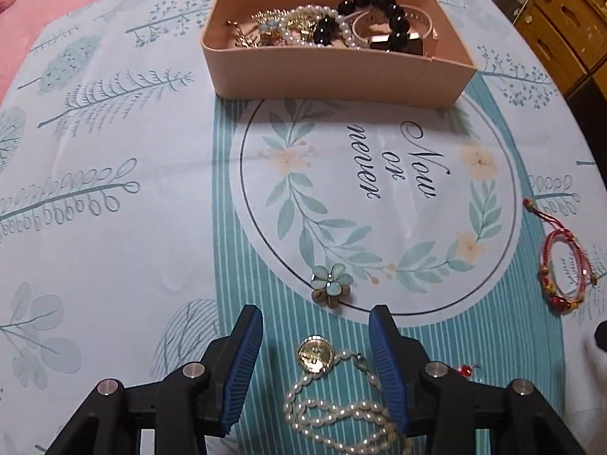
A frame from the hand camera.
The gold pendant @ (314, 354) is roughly 1.9 centimetres across.
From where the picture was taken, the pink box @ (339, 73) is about 17.2 centimetres away.
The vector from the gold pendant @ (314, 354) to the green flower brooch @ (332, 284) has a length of 3.8 centimetres.
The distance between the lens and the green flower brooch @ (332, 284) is 16.0 centimetres.
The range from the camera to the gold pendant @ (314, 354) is 14.6 centimetres.
